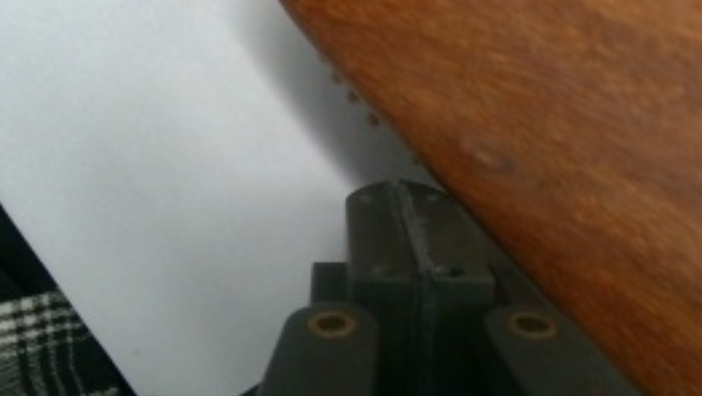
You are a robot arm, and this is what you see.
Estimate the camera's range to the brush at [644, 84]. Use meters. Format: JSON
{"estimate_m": 0.082}
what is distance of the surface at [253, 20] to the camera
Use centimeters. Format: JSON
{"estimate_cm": 14.4}
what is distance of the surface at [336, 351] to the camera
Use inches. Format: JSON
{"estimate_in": 2.6}
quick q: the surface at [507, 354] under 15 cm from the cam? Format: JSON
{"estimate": true}
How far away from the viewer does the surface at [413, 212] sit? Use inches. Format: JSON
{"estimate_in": 3.7}
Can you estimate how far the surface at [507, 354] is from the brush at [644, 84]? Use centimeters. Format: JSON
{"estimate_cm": 4.4}
